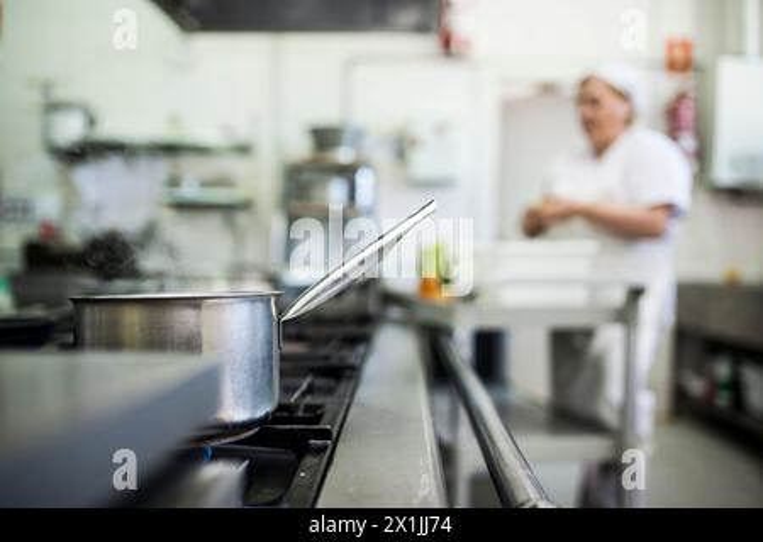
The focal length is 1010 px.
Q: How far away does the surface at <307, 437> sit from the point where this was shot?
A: 1.77 m
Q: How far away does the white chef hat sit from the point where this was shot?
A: 3.73 m
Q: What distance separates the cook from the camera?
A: 3.60 m
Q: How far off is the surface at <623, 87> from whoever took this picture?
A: 3.72 m
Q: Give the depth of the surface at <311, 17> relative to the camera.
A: 3.18 m
